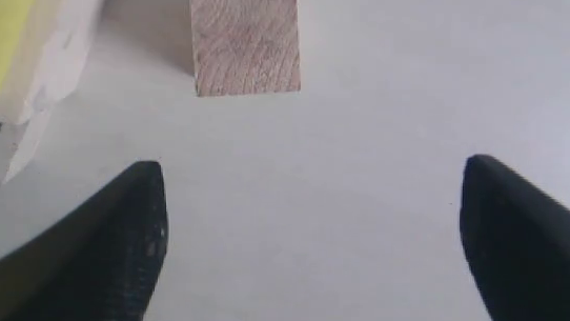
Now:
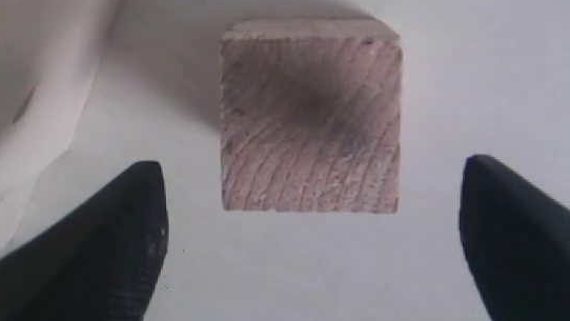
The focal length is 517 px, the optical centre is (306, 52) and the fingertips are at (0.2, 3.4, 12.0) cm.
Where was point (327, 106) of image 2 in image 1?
[255, 30]
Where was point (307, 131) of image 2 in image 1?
[245, 45]
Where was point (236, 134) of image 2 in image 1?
[202, 49]
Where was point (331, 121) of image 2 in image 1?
[258, 39]
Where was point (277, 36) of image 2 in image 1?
out of view
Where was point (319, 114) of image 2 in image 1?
[251, 35]
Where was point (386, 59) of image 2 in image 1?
[287, 2]
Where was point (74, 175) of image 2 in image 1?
[79, 111]
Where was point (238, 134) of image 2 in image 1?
[203, 49]
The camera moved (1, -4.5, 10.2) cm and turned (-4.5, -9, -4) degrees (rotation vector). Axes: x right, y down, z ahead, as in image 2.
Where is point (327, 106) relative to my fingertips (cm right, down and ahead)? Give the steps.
Same point in image 1: (255, 30)
Lens distortion: small
Without the rotation = (255, 30) rotated by (4.5, 9, 4) degrees = (339, -12)
Disparity in y = -12 - 106 = -118 px
Pixels from centre = -12 - 52 = -64 px
Depth = (focal length * move down - pixels from centre * move ahead) / disparity = (517 * (-4.5) - (-64) * 10.2) / (-118) = (-2326.5 - (-652.8)) / (-118) = -1673.7 / (-118) = 14.2 cm
Right of the camera = (x - centre x) * depth / focal length = (327 - 306) * 14.2 / 517 = 0.6 cm
Down from the camera = (y - centre y) * depth / focal length = (106 - 52) * 14.2 / 517 = 1.5 cm
Offset = (right, down, depth) - fingertips = (0.6, 1.5, 14.2) - (0.2, 3.4, 12.0) = (0.4, -1.9, 2.2) cm
Between the fingers? no
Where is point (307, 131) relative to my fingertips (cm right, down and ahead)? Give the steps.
Same point in image 1: (245, 45)
Lens distortion: small
Without the rotation = (245, 45) rotated by (4.5, 9, 4) degrees = (328, 3)
Disparity in y = 3 - 131 = -128 px
Pixels from centre = 3 - 52 = -49 px
Depth = (focal length * move down - pixels from centre * move ahead) / disparity = (517 * (-4.5) - (-49) * 10.2) / (-128) = (-2326.5 - (-499.8)) / (-128) = -1826.7 / (-128) = 14.3 cm
Right of the camera = (x - centre x) * depth / focal length = (307 - 306) * 14.3 / 517 = 0.0 cm
Down from the camera = (y - centre y) * depth / focal length = (131 - 52) * 14.3 / 517 = 2.2 cm
Offset = (right, down, depth) - fingertips = (0.0, 2.2, 14.3) - (0.2, 3.4, 12.0) = (-0.2, -1.2, 2.3) cm
Between the fingers? no
